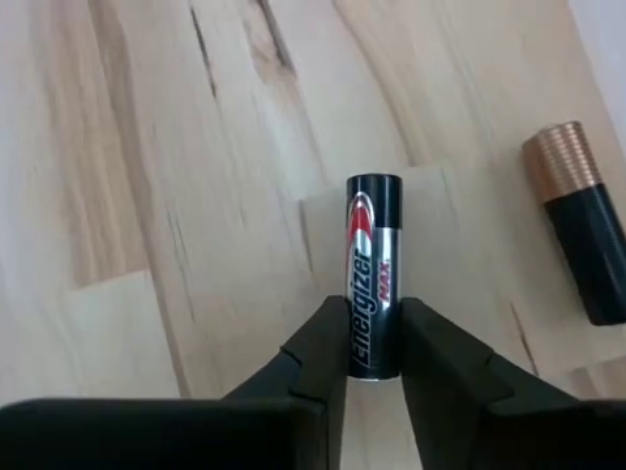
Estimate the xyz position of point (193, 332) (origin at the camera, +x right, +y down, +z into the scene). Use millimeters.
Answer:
(-32, 27, 117)

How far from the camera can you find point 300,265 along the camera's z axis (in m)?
0.114

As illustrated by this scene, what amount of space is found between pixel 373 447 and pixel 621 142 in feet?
0.334

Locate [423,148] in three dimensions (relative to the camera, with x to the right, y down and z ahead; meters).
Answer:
(0.030, -0.023, 0.112)

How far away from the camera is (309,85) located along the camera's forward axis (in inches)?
4.64

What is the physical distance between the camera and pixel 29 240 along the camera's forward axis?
125mm

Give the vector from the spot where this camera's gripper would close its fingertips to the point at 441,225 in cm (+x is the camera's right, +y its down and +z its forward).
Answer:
(1.9, -2.3, 0.1)

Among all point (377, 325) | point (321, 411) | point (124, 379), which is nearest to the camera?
point (321, 411)

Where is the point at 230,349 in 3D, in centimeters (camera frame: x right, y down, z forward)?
(-2.2, 3.1, 11.5)

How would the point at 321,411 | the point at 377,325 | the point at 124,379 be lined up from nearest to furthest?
the point at 321,411, the point at 377,325, the point at 124,379

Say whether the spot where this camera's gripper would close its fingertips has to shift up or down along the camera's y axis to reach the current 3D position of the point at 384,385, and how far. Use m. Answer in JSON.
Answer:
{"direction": "down", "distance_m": 0.019}

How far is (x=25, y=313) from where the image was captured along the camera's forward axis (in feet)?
0.405

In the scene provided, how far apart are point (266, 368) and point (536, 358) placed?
7.5cm

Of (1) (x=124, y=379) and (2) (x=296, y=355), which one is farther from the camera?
(1) (x=124, y=379)

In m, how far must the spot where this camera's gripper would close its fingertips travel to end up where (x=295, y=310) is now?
0.020

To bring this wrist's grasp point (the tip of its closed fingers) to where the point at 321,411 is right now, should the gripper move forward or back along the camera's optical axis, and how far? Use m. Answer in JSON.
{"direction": "back", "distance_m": 0.054}

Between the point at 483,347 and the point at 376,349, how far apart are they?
0.089 feet

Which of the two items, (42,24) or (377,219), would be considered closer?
(377,219)

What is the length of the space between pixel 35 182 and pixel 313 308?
3.52 inches

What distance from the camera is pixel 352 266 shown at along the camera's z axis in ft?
0.322

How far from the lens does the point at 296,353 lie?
0.236 feet

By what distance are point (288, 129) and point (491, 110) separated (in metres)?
0.055

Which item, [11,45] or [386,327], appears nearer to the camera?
[386,327]

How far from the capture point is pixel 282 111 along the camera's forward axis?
11.8cm

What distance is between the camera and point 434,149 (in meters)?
0.112

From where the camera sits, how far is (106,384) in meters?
0.119

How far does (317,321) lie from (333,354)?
1.4 centimetres
